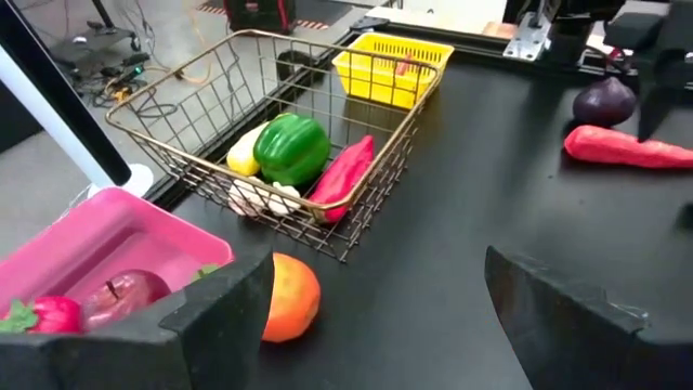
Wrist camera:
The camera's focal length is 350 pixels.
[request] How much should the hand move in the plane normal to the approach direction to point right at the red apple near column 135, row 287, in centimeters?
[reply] left: 17.7 centimeters; down: 10.3 centimeters
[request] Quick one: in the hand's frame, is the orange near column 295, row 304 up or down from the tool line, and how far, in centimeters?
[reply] down: 11.5 centimeters
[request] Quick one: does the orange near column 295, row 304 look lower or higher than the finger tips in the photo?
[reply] lower
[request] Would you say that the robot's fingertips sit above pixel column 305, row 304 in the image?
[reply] yes
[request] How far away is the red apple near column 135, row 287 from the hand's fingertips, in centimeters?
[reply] 24.5 centimeters
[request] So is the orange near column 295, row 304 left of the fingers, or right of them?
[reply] left
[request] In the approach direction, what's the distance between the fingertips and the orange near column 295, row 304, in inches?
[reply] 5.1 inches
